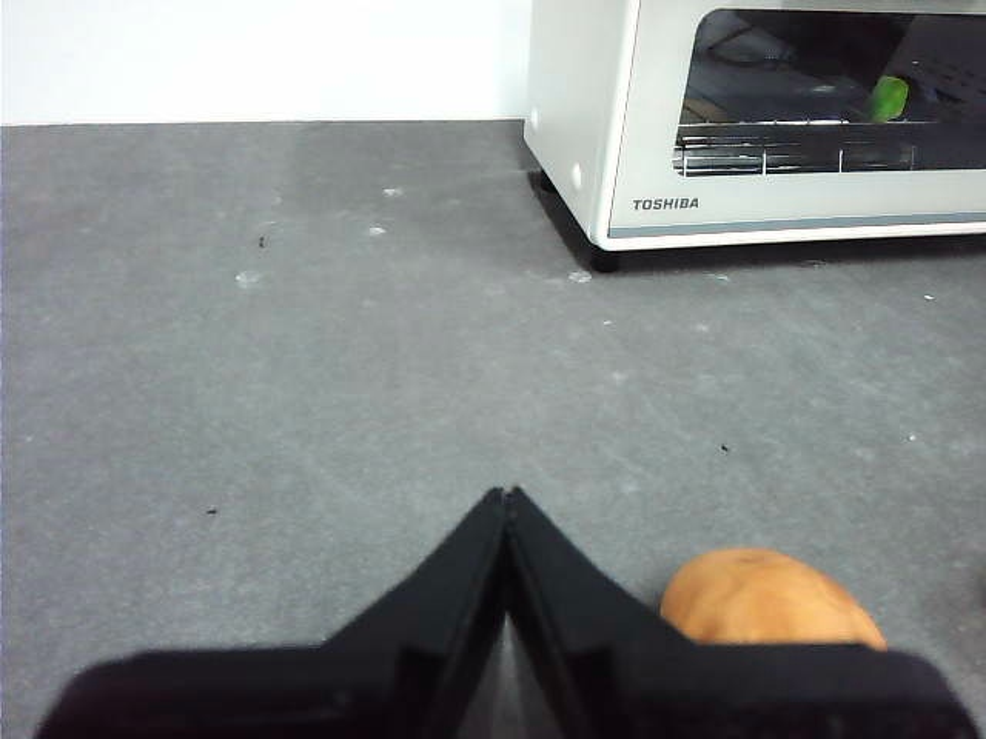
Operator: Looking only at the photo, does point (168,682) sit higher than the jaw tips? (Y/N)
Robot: N
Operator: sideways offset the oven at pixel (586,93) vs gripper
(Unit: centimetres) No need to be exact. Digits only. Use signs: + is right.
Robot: 5
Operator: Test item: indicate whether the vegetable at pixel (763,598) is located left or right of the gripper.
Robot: right
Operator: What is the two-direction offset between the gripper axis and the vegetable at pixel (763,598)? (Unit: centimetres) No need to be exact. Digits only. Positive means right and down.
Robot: (7, 5)
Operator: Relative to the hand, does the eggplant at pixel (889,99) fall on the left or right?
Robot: right
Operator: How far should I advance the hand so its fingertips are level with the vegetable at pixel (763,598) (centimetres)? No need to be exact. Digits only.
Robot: 5
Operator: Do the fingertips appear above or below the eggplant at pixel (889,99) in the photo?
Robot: below
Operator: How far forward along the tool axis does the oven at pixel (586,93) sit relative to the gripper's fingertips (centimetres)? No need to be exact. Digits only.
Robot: 34
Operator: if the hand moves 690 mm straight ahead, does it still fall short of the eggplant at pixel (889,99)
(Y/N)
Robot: N
